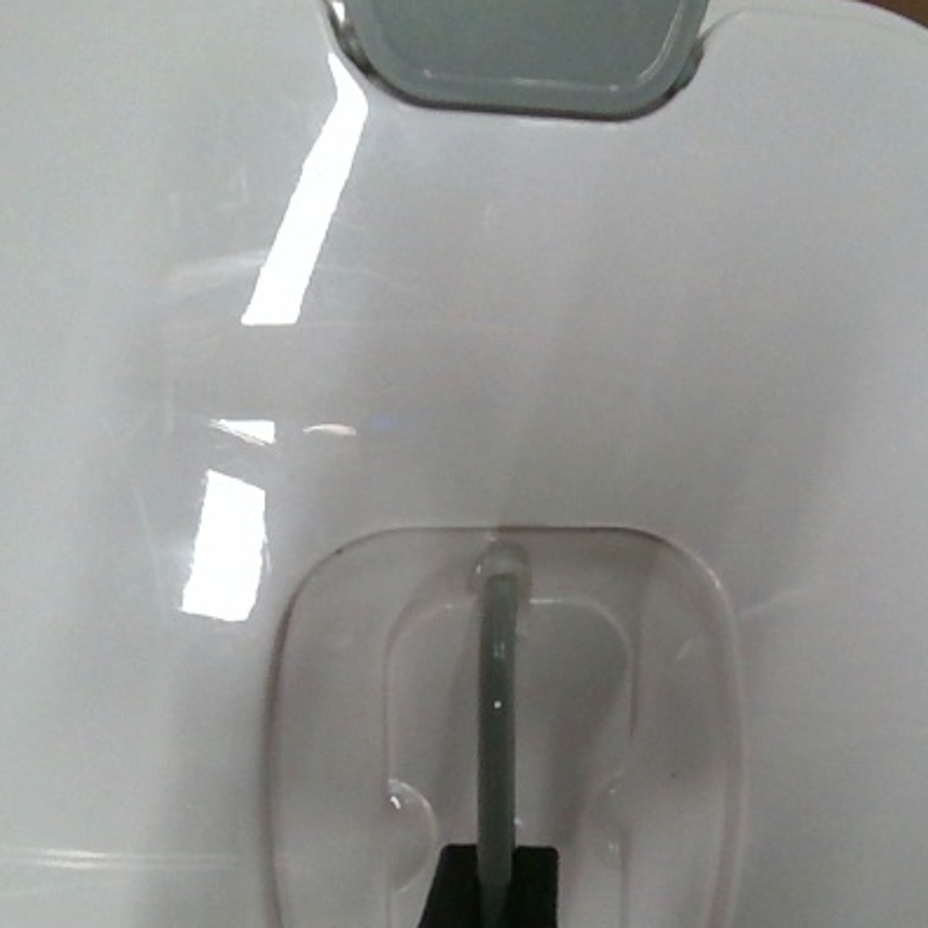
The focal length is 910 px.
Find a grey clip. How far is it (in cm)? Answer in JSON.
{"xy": [516, 48], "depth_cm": 17.3}
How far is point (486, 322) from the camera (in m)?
0.187
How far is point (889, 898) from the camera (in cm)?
22.0
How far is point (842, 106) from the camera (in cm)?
18.2
